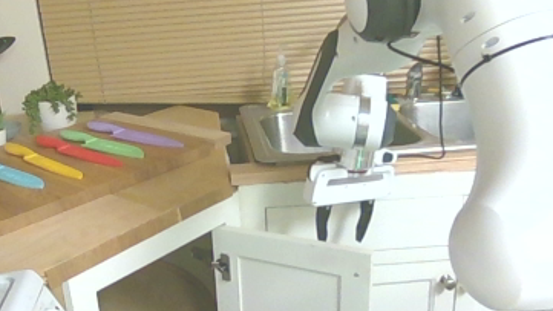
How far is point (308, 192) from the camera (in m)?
1.17
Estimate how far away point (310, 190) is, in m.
1.16
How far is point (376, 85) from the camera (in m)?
1.09
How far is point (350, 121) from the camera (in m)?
1.04
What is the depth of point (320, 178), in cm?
115.2
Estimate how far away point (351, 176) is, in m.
1.19
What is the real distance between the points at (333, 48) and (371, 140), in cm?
20.8
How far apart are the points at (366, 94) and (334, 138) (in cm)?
10.0
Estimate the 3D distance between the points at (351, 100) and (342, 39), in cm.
17.4
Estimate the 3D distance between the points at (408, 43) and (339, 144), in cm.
26.7
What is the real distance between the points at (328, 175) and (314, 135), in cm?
13.1
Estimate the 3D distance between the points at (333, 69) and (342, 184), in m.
0.32
